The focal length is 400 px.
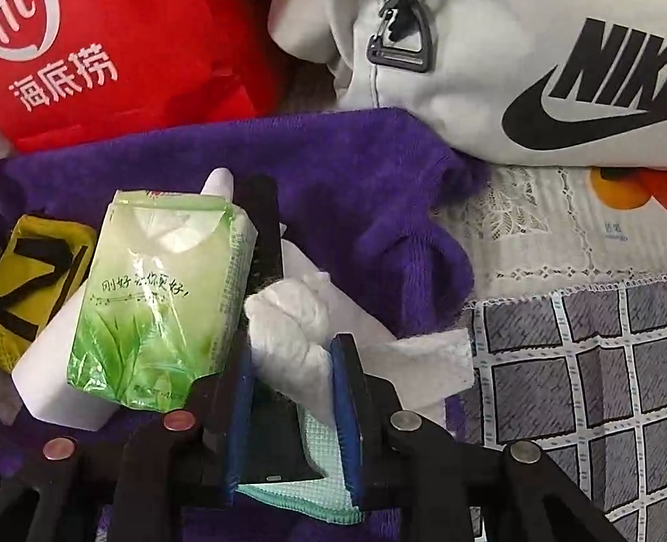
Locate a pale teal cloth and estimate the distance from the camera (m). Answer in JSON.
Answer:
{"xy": [323, 495], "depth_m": 0.120}

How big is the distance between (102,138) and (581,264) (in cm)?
30.1

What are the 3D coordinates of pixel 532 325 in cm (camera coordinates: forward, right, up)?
(16.2, 9.0, -2.5)

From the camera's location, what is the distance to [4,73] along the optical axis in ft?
0.548

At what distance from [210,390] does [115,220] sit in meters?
0.077

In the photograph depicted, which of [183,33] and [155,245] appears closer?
[155,245]

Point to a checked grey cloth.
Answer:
(638, 386)

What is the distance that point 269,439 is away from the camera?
0.419ft

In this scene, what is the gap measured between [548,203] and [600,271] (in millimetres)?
48

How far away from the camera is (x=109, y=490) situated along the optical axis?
0.200 ft

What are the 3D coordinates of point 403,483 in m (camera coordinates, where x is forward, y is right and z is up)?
(0.065, 0.014, -0.039)

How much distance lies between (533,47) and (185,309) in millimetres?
174

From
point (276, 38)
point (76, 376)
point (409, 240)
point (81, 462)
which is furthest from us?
point (276, 38)

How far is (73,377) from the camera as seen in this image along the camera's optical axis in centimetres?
11.3

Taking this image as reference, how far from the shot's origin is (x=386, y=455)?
0.072 metres

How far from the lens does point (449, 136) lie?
187 mm

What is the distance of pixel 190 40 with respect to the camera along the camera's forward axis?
16.7 centimetres

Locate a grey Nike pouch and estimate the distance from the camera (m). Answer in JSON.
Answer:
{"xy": [542, 19], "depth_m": 0.127}

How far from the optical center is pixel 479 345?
163mm

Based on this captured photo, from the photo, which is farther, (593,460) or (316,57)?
(316,57)
